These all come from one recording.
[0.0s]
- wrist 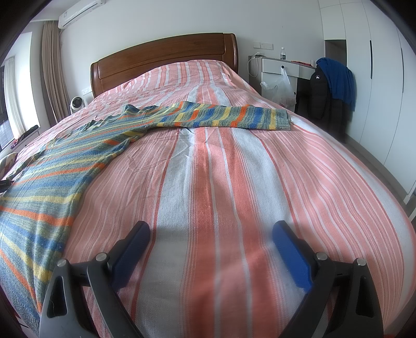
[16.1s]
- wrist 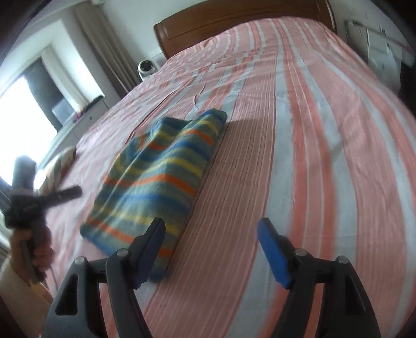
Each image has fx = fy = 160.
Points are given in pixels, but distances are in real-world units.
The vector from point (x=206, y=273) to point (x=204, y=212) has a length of 2.8 in.
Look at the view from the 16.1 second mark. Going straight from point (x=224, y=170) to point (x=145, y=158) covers 5.4 in.
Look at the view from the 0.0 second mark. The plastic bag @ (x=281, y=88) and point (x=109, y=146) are 61.7 in apart.
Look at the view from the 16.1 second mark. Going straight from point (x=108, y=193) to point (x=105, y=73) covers 111.2 in.
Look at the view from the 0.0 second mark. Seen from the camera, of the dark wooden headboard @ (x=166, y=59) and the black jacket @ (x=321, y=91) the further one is the dark wooden headboard.
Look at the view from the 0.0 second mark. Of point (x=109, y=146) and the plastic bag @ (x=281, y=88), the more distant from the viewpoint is the plastic bag @ (x=281, y=88).
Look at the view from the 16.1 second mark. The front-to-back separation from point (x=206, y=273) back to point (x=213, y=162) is 3.6 in.
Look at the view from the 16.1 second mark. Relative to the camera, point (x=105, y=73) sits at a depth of 71.9 in.
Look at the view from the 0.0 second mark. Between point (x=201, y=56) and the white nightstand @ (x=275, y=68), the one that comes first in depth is the white nightstand @ (x=275, y=68).
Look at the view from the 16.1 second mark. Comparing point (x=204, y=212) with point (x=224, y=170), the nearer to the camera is point (x=204, y=212).
